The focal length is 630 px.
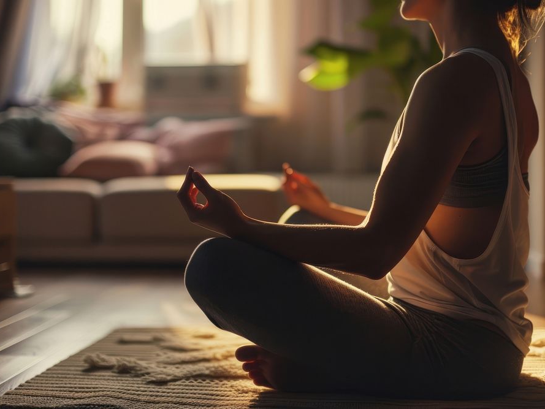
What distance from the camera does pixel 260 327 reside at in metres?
0.90

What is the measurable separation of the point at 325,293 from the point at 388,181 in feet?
0.61

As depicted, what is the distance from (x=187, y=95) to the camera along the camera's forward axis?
3.99 m

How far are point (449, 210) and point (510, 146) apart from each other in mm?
123

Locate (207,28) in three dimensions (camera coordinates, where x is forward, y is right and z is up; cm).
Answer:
(407, -42, 113)

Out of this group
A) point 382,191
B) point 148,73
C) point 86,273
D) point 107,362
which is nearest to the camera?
point 382,191

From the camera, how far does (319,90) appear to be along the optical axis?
4104mm

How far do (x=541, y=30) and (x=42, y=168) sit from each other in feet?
7.71

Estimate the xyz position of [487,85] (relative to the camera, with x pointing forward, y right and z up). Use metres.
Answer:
(0.85, 0.29, 0.16)

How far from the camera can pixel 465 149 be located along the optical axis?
0.85m

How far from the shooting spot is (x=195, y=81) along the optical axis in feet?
13.1

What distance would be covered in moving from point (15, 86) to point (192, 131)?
1.60 meters

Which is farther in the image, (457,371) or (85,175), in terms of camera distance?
(85,175)

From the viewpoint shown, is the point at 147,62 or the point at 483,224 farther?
the point at 147,62

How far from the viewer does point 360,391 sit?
3.33 ft

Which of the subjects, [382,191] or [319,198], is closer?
[382,191]

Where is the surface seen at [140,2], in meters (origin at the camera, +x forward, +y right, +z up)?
(4.16, -0.87, 1.33)

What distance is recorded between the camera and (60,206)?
274 centimetres

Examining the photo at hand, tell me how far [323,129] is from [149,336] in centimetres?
278

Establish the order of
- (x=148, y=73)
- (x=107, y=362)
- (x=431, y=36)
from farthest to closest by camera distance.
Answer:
(x=148, y=73), (x=431, y=36), (x=107, y=362)

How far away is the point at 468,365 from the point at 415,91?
16.6 inches

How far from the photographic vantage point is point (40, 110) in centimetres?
345

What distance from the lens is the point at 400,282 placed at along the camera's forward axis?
106cm
